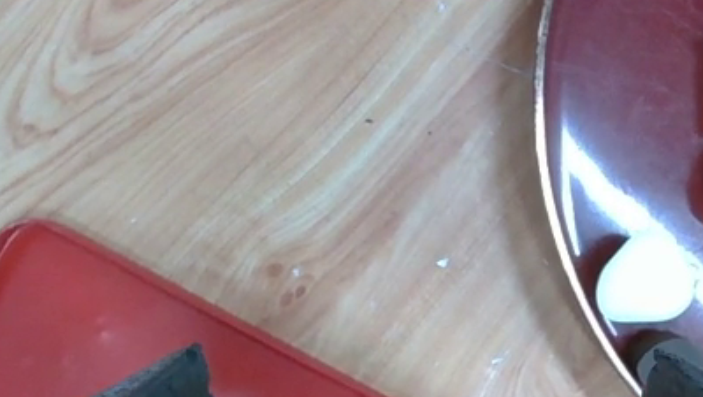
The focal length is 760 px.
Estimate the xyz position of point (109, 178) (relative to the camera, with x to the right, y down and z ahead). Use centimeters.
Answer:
(-8.0, -0.6, 26.5)

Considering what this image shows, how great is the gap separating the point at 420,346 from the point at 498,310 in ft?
0.100

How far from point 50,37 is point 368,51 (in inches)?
4.12

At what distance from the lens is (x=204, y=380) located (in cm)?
14.8

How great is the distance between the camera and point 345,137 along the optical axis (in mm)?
268

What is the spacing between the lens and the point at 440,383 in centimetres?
26.3

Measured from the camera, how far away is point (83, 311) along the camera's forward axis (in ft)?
0.856

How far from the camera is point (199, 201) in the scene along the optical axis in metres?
0.265

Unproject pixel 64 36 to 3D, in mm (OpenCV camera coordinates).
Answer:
(-94, -53, 268)

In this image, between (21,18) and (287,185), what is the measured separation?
10.1 centimetres

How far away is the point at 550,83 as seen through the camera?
0.862 feet

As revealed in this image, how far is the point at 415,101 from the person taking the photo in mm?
269

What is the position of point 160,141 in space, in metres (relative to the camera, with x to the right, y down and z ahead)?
(-0.063, -0.018, 0.266)

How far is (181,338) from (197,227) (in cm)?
3.8

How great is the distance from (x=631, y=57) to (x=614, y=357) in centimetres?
10.8

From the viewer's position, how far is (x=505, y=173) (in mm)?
268

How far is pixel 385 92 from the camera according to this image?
0.882 feet

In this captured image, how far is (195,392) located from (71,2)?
0.175m
